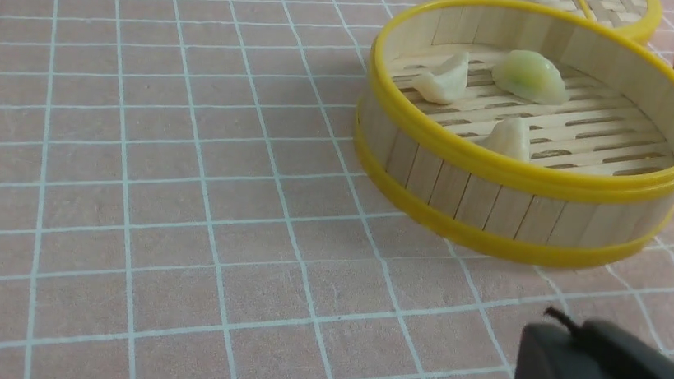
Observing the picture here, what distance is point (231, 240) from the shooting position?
0.427 m

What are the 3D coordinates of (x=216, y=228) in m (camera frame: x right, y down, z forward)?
(-0.071, 0.023, 0.432)

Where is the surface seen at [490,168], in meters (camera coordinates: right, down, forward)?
(0.085, -0.012, 0.420)

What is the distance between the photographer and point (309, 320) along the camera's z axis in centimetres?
39.5

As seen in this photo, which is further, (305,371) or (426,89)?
(426,89)

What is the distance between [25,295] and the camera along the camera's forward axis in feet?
1.213

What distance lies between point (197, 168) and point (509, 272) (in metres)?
0.202

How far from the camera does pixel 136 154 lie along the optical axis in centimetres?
46.7

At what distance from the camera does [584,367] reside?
10.3 cm

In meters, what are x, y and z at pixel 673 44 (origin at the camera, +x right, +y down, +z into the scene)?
(0.310, -0.134, 0.718)

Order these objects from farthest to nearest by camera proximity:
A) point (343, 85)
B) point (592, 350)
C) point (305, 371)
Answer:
point (343, 85), point (305, 371), point (592, 350)

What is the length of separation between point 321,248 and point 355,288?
34 mm

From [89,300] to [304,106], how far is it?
0.228 metres

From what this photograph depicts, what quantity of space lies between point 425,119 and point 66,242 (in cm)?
21.6

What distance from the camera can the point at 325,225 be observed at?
452 mm

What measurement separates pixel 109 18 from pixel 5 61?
9.8 centimetres

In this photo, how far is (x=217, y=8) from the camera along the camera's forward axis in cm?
62.3

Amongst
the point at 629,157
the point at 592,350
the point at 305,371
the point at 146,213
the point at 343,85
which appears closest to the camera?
the point at 592,350

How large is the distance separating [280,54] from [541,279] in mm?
267

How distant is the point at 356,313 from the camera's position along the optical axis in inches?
15.93

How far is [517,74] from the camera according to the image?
0.536m

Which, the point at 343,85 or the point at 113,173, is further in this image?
the point at 343,85

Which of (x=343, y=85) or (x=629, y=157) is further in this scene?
(x=343, y=85)
